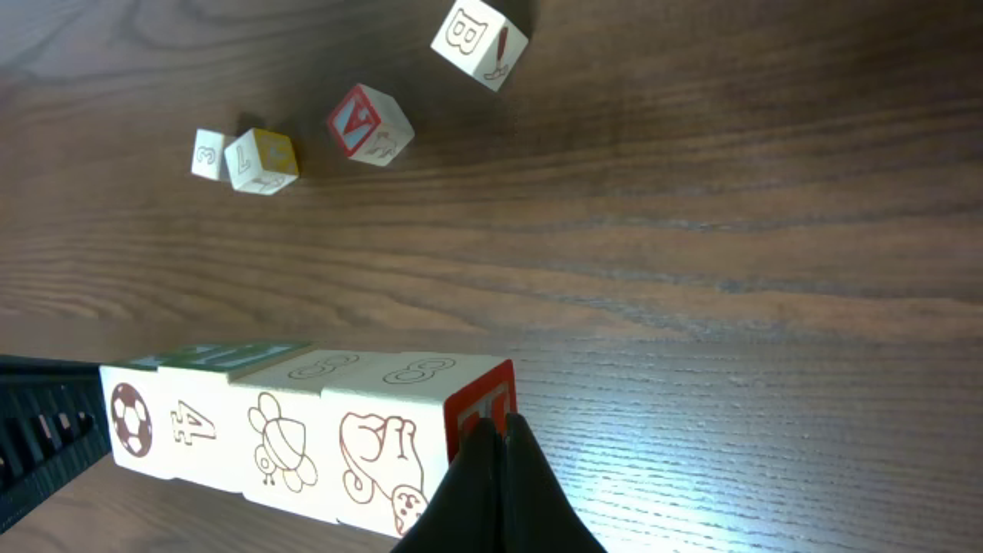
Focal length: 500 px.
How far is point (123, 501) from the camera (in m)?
0.448
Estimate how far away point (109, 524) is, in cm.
46.1
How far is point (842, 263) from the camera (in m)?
0.193
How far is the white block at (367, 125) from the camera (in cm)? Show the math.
Physical size ≈ 4.1 cm
Edge pixels: (342, 99), (396, 154)
Size in pixels = √((396 − 342)² + (154 − 99)²) = 77 px
Distance = focal length × physical size / size in pixels = 500 × 4.1 / 77 = 26.6 cm
